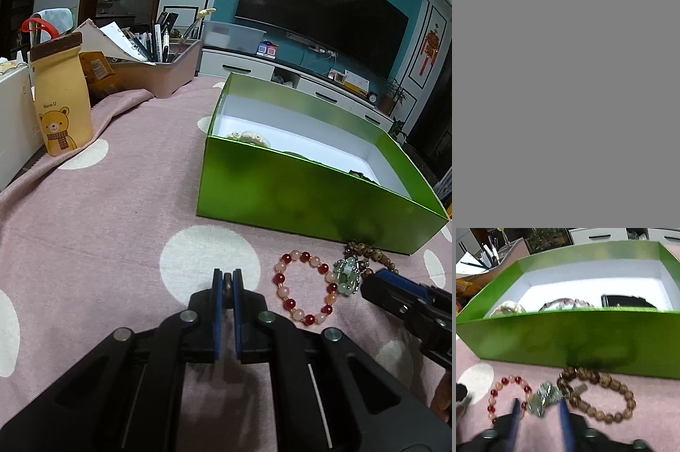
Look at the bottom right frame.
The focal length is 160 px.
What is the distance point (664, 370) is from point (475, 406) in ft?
0.672

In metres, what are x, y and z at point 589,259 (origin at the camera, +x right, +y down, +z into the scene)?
(0.042, -0.143, 0.265)

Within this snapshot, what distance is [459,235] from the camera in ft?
5.968

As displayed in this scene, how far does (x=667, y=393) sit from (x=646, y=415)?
3.0cm

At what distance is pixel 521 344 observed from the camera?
0.155 meters

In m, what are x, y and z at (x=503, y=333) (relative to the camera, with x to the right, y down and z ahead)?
(-0.062, -0.008, 0.148)

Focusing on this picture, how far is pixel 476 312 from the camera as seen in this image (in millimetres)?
213

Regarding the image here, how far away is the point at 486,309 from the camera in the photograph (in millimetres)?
231

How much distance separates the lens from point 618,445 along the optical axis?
0.065m

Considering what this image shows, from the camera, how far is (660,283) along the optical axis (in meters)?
0.237

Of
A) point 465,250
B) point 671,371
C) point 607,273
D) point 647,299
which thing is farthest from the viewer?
point 465,250

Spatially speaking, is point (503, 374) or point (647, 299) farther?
point (647, 299)

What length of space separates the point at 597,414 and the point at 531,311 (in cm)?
20.3

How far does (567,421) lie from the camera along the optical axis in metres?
0.087

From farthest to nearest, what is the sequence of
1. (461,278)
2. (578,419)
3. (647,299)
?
(461,278)
(647,299)
(578,419)

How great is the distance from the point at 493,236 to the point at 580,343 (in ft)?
1.671

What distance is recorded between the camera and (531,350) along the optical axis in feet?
0.518

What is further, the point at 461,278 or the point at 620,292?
the point at 461,278

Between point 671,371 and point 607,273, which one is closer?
point 671,371

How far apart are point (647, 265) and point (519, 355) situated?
252 mm

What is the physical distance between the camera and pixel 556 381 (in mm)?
154

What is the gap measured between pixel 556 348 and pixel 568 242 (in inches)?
77.01

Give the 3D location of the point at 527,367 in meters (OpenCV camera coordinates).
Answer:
(-0.047, 0.032, 0.183)
